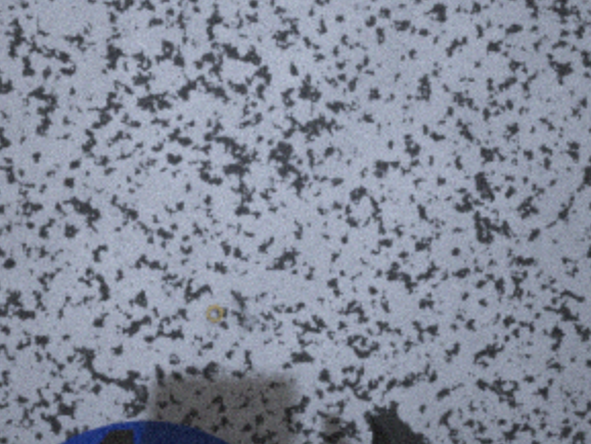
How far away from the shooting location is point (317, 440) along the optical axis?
0.27 metres

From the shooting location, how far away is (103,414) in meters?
0.25

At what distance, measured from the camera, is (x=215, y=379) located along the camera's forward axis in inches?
10.33

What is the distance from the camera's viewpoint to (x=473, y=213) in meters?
0.29

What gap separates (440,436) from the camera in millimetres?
281

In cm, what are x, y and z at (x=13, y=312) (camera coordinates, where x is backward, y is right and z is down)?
(-24.6, -16.8, 5.4)

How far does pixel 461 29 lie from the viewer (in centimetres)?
29.2

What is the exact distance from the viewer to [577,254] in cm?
29.8

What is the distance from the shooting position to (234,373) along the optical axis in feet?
0.87

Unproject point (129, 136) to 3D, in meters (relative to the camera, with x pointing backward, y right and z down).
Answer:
(-0.261, -0.099, -0.050)
